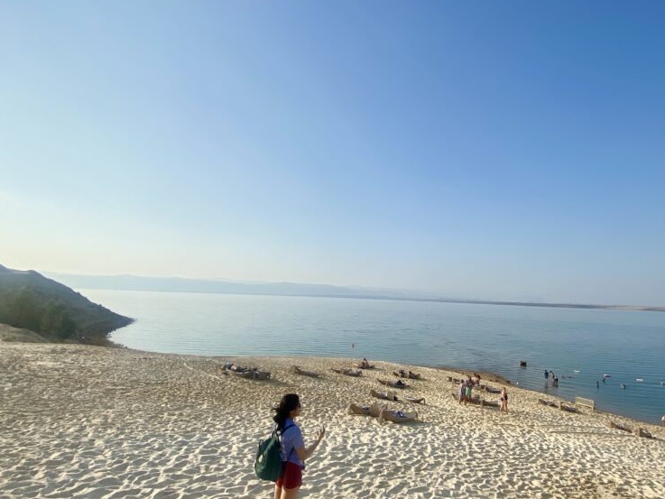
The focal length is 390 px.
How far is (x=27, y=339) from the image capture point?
92.6 ft

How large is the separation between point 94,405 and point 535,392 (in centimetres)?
3221

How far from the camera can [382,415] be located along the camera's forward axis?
1322 centimetres

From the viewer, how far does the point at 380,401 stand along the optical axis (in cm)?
1903

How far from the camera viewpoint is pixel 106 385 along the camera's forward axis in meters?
15.3

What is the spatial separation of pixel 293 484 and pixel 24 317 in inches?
1747

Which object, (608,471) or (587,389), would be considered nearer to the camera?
(608,471)

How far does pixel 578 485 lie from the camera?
8.25m

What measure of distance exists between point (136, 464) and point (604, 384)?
44900mm

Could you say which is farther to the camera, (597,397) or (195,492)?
(597,397)

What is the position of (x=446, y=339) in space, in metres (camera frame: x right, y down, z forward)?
(21.85, 17.70, 72.27)

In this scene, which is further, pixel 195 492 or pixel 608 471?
pixel 608 471

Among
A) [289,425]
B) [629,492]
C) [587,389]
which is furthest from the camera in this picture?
[587,389]

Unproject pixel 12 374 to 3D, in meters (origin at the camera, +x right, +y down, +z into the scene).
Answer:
(-12.20, 4.88, 14.98)

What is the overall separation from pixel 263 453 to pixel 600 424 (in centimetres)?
2007

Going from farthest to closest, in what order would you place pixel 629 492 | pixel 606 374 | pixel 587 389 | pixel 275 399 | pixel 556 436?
1. pixel 606 374
2. pixel 587 389
3. pixel 275 399
4. pixel 556 436
5. pixel 629 492

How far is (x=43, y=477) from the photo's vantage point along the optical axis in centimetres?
687

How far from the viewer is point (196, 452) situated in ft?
28.6

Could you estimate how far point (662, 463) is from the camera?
11.0m

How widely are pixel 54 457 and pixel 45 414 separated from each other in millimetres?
3689

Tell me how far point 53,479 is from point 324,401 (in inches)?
441

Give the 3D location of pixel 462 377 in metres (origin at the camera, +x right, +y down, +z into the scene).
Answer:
(11.70, 11.69, 33.65)

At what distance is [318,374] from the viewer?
26.5m
